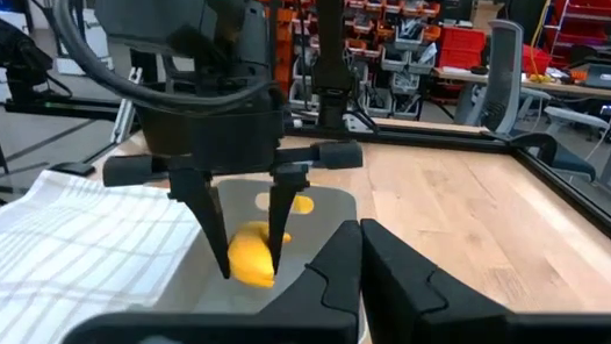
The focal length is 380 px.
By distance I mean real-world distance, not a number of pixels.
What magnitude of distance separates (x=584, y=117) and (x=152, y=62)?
1573 millimetres

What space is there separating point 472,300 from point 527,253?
1.382ft

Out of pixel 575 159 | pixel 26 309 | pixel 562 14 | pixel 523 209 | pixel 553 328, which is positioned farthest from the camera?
pixel 562 14

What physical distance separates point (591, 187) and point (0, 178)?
3673 mm

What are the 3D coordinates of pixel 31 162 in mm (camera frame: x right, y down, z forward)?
(-1621, -59, 2263)

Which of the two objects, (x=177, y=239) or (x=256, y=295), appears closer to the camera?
(x=256, y=295)

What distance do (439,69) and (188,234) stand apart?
1999 millimetres

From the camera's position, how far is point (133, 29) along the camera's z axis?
19.2 cm

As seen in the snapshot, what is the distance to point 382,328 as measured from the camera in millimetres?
76

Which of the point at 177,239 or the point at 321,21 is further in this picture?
the point at 321,21

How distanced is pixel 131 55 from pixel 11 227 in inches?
14.78

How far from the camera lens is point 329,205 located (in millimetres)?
368

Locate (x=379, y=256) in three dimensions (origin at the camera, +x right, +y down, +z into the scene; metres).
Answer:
(0.016, 0.018, 0.078)

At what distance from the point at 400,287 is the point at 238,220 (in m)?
0.330

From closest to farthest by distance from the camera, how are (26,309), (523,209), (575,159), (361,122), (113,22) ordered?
(113,22) < (26,309) < (523,209) < (361,122) < (575,159)

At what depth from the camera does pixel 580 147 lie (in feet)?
9.829

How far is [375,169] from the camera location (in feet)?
1.949

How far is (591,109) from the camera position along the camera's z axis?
256.8cm

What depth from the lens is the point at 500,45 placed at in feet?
5.367

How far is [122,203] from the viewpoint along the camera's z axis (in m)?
0.421

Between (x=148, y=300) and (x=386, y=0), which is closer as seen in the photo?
(x=148, y=300)

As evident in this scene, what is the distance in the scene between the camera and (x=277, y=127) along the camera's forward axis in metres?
0.235

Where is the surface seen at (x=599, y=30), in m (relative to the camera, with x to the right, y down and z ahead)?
(2.762, -1.325, 3.364)
